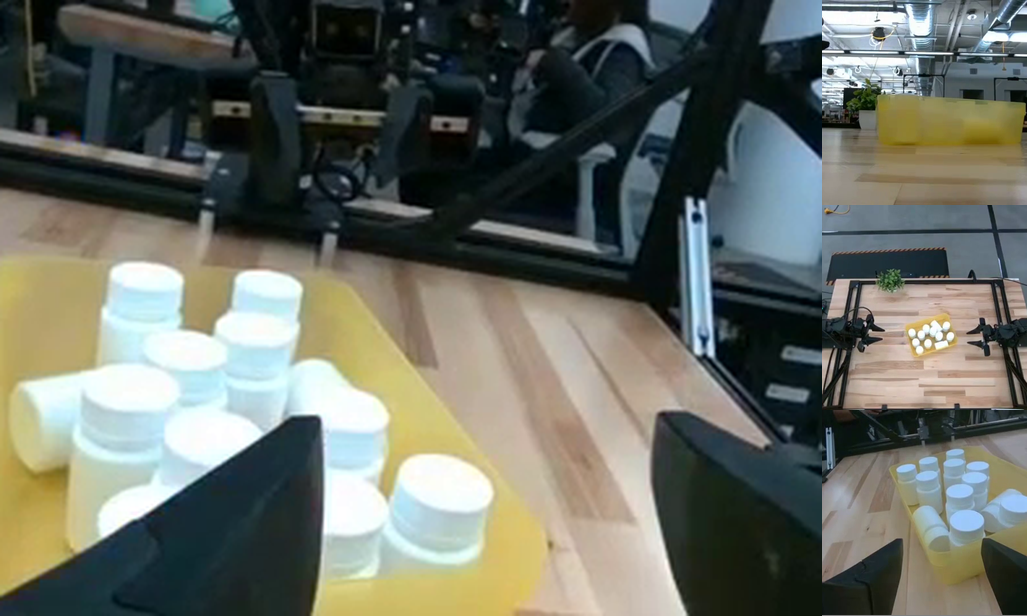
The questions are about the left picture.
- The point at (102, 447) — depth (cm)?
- 31.8 cm.
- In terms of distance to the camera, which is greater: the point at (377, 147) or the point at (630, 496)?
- The point at (377, 147).
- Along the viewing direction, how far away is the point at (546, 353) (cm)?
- 63.4 cm.
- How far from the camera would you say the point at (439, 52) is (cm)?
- 59.2 cm.
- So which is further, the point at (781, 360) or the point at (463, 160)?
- The point at (781, 360).
